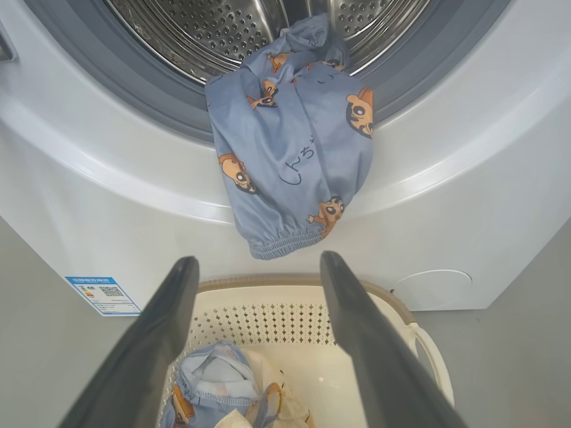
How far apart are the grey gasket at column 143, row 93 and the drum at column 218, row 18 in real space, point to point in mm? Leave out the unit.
312
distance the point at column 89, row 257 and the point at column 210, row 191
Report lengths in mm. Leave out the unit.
175
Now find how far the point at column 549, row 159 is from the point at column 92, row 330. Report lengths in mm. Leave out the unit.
597
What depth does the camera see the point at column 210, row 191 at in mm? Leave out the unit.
293
